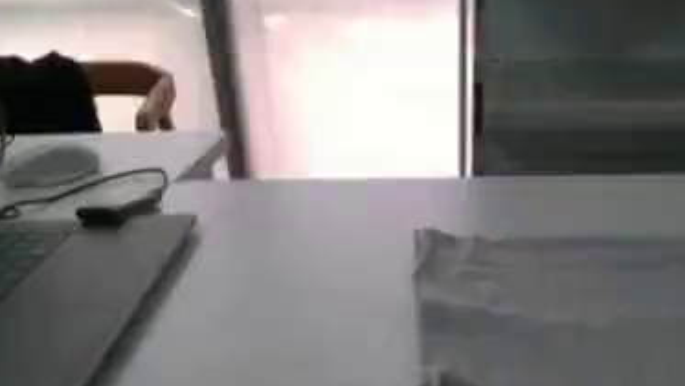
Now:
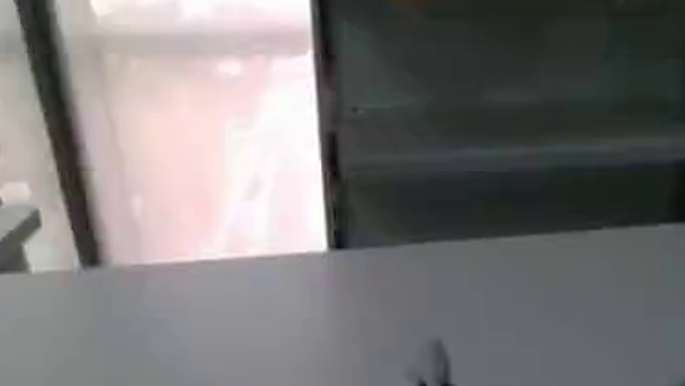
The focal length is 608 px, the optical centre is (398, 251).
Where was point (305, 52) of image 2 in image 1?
[452, 4]
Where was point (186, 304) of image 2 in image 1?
[363, 209]
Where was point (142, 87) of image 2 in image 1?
[298, 37]
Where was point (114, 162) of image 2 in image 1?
[270, 107]
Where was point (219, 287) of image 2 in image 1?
[389, 199]
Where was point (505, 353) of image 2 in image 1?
[651, 264]
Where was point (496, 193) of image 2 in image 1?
[635, 151]
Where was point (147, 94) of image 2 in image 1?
[302, 44]
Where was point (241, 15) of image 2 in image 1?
out of view
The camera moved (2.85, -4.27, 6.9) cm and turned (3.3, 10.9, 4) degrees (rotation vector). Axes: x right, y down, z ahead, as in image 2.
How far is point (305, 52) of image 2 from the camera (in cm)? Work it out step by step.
Match in image 1: (452, 4)
Lens distortion: small
Without the rotation = (452, 4) rotated by (-3.3, -10.9, -4) degrees = (320, 44)
Disparity in x = 320 - 305 = 15 px
Pixels from centre = 320 - 398 = -78 px
Depth = (focal length * move right - pixels from centre * move ahead) / disparity = (608 * 2.85 - (-78) * 6.9) / 15 = (1732.8 - (-538.2)) / 15 = 2271 / 15 = 151.4 cm
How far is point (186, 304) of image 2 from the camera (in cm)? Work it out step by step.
Match in image 1: (363, 209)
Lens distortion: small
Without the rotation = (363, 209) rotated by (-3.3, -10.9, -4) degrees = (243, 250)
Disparity in x = 243 - 186 = 57 px
Pixels from centre = 243 - 398 = -155 px
Depth = (focal length * move right - pixels from centre * move ahead) / disparity = (608 * 2.85 - (-155) * 6.9) / 57 = (1732.8 - (-1069.5)) / 57 = 2802.3 / 57 = 49.2 cm
